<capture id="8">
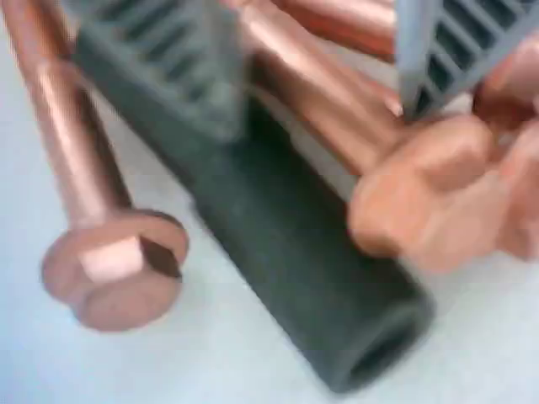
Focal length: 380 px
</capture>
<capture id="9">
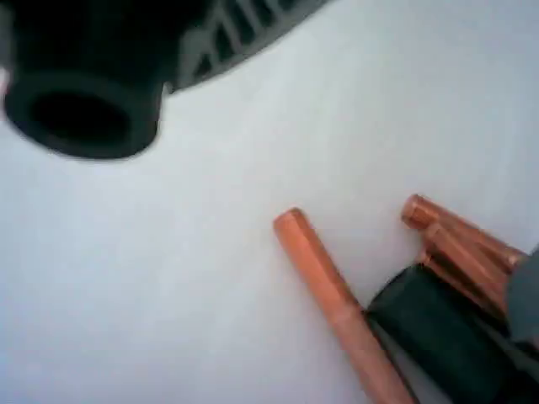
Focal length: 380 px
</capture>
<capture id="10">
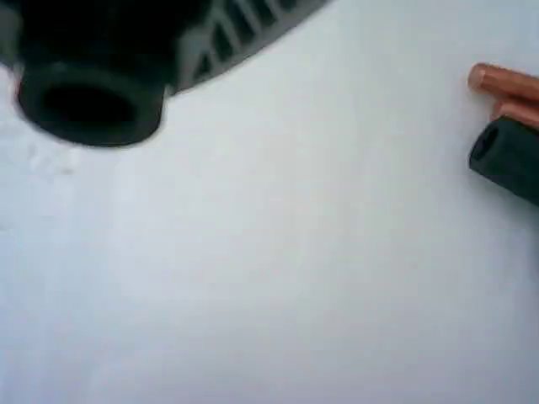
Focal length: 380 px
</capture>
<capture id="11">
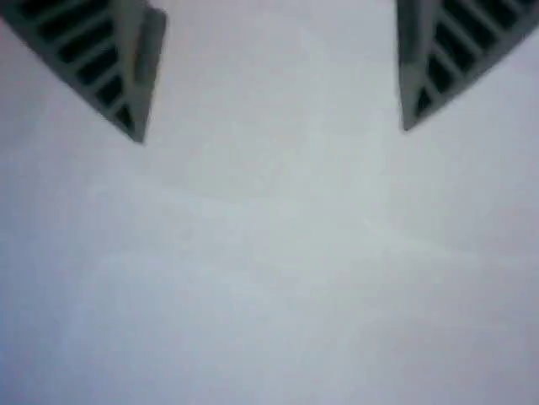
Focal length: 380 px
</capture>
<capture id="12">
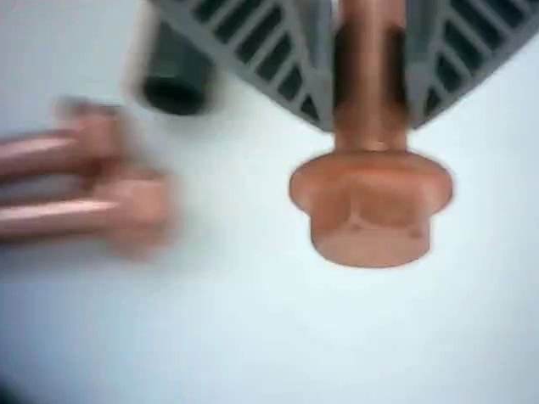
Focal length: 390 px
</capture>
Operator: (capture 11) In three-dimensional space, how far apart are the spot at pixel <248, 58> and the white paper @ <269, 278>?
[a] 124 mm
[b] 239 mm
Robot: a
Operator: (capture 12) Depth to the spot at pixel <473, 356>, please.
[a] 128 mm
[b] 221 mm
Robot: b
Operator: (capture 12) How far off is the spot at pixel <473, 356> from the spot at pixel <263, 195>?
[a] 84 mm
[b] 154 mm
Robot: b
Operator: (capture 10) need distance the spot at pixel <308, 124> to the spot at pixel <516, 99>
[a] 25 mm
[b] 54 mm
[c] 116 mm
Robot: c
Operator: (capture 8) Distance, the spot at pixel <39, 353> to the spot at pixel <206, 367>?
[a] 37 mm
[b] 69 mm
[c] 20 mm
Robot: b
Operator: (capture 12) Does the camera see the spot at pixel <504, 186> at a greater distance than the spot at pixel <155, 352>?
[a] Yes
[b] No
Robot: b
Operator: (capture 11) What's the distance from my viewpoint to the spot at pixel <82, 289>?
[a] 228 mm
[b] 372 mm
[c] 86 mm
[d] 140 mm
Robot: a
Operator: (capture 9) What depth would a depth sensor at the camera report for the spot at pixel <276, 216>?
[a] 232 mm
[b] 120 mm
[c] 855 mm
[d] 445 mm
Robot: a
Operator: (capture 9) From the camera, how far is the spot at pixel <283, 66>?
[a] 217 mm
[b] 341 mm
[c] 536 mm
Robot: a
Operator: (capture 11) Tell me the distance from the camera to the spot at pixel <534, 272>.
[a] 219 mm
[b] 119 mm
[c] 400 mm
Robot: a
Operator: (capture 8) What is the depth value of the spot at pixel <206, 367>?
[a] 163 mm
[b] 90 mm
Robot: a
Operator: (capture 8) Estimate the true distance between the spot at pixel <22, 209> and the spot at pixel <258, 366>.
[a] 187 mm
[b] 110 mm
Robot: b
